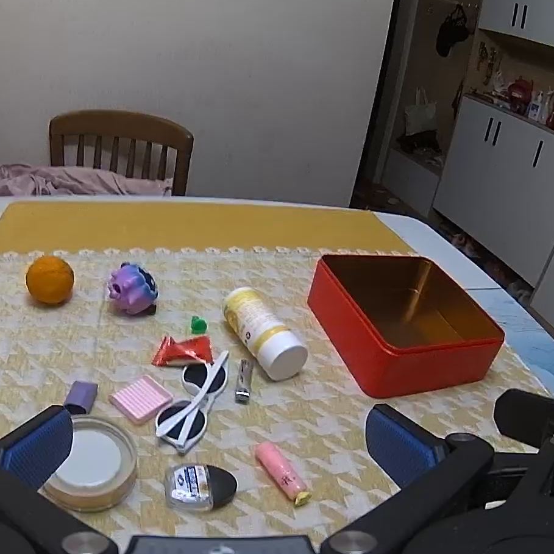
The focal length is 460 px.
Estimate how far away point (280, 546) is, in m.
0.059
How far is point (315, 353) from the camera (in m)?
0.492
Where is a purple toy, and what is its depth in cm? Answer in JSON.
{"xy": [131, 286], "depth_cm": 47.9}
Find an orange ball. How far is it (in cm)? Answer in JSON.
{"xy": [49, 278], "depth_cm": 47.5}
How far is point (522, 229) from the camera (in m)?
2.085
